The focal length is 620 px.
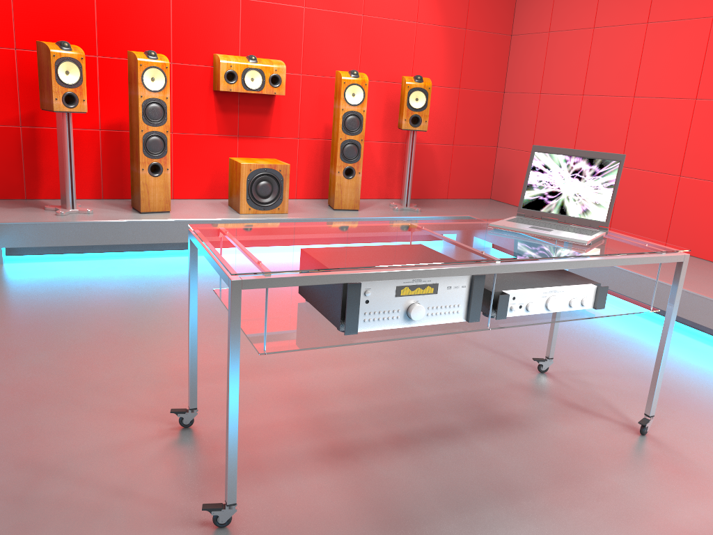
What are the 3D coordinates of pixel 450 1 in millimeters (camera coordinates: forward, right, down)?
(5272, 800, -2274)

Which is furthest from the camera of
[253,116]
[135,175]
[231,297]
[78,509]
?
[253,116]

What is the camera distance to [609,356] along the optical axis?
9.67 ft

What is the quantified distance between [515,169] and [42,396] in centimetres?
452

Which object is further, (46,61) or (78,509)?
(46,61)

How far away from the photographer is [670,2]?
4150 millimetres

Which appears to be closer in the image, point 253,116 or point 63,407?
point 63,407

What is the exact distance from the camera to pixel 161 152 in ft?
13.5

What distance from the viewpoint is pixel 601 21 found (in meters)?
4.68

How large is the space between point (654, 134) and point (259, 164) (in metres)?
2.77

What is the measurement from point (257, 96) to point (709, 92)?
3.15 m

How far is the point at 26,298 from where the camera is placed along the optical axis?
3.14 metres

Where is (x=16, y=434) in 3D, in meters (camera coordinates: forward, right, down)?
(1.95, -1.07, 0.53)

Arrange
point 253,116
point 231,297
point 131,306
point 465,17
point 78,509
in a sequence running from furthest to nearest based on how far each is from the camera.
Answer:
point 465,17, point 253,116, point 131,306, point 78,509, point 231,297

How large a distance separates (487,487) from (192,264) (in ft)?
3.68

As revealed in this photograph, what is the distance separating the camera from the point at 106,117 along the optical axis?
174 inches

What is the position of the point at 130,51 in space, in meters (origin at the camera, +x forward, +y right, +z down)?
(3.99, -1.46, -1.40)

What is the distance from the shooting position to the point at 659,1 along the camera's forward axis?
4.23 metres

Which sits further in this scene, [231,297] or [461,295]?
[461,295]

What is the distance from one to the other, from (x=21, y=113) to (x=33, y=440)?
3.03 m

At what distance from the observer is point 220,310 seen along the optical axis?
317cm

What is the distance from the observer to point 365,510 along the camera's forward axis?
1713 millimetres

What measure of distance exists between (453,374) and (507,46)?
4.01m
